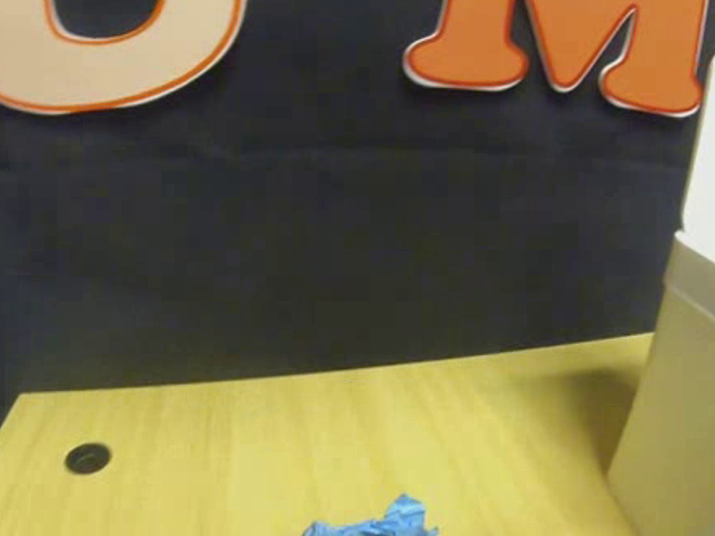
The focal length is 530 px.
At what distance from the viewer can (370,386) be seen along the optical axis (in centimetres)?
57.6

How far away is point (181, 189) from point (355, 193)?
0.532ft

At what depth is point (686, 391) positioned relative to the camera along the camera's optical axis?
32.8cm

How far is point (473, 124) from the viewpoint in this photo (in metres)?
0.48

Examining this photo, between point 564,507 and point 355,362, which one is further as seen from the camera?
point 355,362

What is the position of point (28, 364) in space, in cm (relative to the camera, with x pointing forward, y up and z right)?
(49.7, -11.4, -37.3)

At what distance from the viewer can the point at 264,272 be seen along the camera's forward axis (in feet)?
1.68

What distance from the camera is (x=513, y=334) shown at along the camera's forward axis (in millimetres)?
622

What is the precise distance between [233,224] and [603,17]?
45.0 cm

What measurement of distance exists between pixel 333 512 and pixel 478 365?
29.6cm

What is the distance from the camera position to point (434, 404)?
54.7 cm

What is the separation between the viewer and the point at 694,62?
1.569 ft

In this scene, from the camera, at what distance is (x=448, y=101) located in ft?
1.52

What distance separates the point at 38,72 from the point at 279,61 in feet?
0.70

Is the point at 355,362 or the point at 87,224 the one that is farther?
the point at 355,362

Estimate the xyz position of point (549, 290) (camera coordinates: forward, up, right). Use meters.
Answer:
(0.599, -0.027, 0.232)

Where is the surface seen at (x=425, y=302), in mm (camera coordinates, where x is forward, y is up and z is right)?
(571, -42, 76)

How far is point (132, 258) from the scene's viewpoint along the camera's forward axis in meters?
0.47

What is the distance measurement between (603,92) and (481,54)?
0.492 feet

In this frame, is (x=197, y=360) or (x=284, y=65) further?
(x=197, y=360)

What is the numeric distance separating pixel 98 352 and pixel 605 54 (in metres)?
0.65
